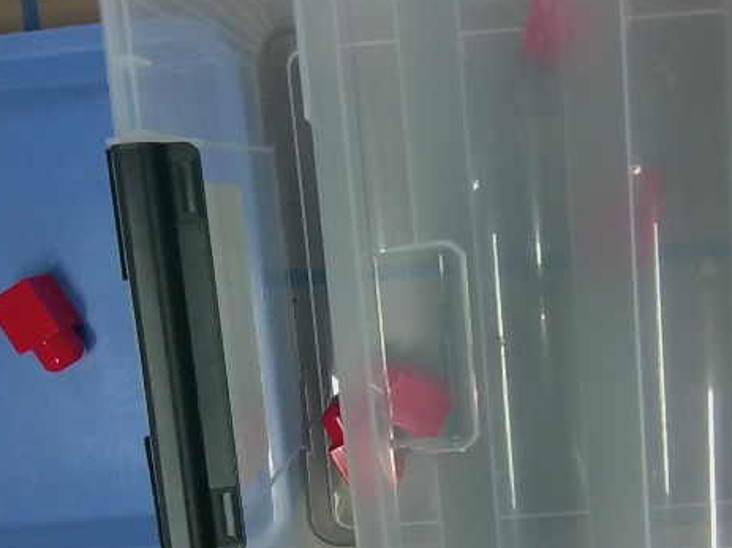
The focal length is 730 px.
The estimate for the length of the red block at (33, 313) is 5.7 cm.
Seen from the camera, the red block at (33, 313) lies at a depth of 44.2 cm.
